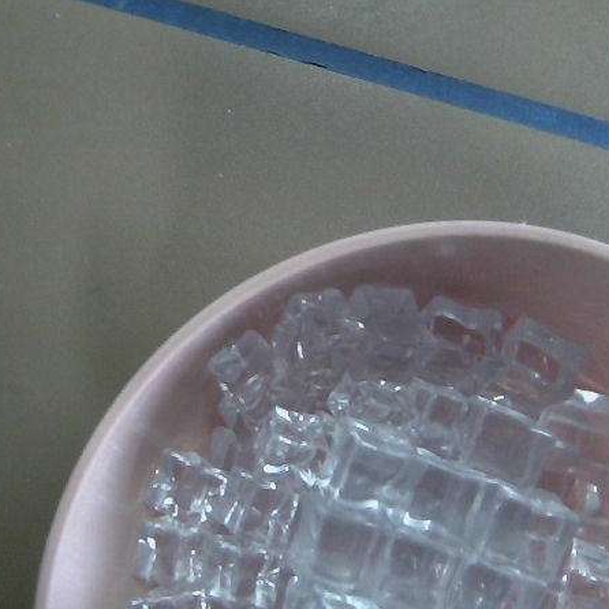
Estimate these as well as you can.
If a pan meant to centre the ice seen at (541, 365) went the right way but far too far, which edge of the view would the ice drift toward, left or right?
left
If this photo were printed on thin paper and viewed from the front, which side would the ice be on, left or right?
right
